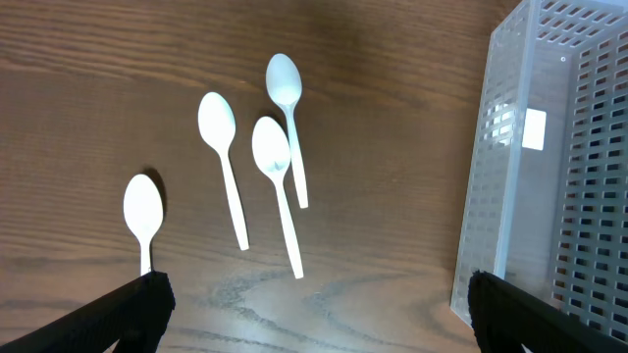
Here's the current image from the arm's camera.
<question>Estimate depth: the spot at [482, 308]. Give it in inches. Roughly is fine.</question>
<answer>3 inches</answer>
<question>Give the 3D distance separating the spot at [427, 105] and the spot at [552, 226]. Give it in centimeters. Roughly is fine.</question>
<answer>19 centimeters</answer>
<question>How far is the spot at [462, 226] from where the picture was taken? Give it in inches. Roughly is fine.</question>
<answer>14 inches</answer>
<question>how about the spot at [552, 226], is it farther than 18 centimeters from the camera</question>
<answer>yes</answer>
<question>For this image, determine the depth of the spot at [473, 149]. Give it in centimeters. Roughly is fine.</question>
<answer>35 centimeters</answer>
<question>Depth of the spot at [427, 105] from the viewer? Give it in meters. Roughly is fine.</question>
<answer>0.35 meters</answer>
